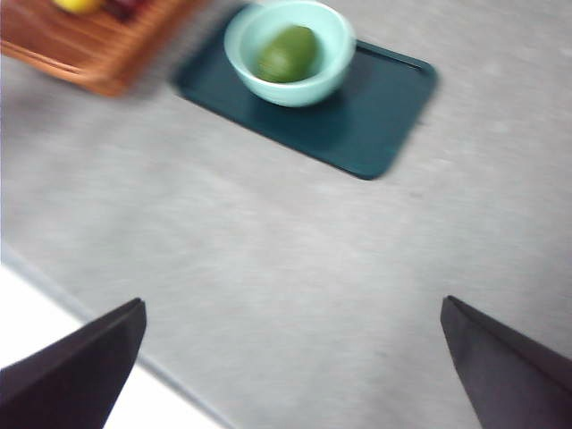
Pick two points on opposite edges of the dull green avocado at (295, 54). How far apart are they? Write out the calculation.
Physical size: about 5.3 cm
Edge pixels: (262, 50), (315, 58)
Apparent size = sqrt((315 - 262)^2 + (58 - 50)^2) = 54 px
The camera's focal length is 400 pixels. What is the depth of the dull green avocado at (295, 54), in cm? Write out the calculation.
Distance from the camera = focal length * physical size / apparent size = 400 * 5.3 / 54 = 39.3 cm
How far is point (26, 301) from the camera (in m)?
0.363
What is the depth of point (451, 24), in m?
0.479
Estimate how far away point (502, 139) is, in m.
0.402
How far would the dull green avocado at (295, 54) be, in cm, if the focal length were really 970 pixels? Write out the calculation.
Distance from the camera = focal length * physical size / apparent size = 970 * 5.3 / 54 = 95.2 cm
